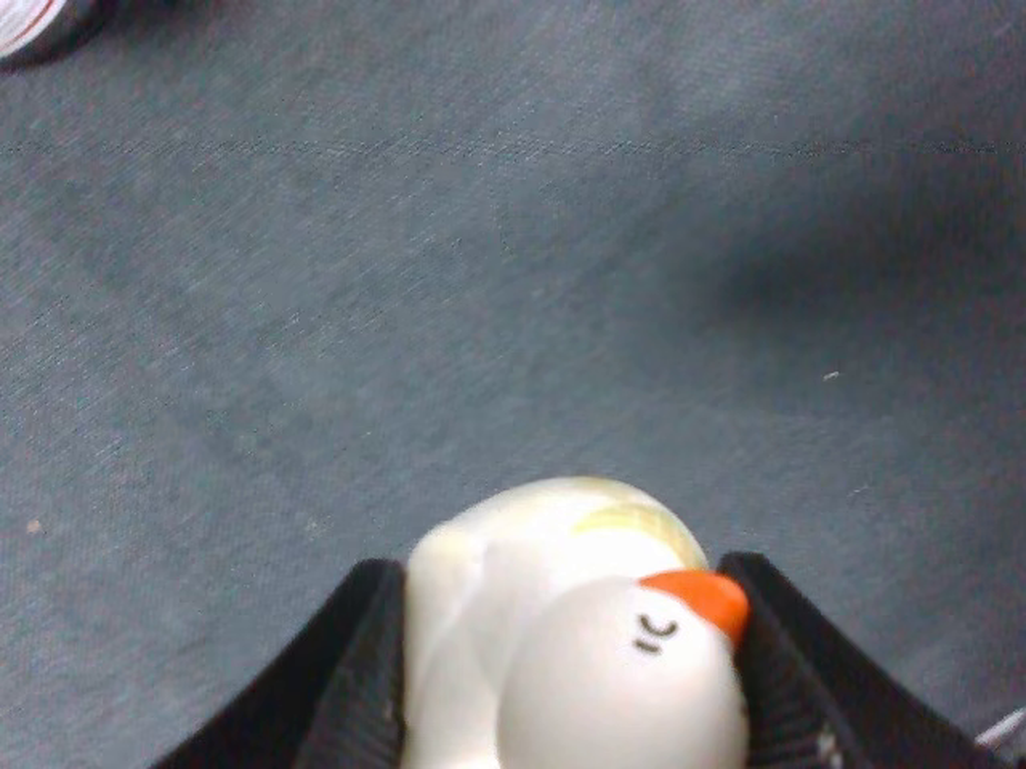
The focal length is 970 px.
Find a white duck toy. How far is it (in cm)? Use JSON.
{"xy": [571, 625], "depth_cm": 10.1}
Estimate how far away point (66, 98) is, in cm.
26.6
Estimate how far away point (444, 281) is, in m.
0.288
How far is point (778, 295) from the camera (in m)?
0.296
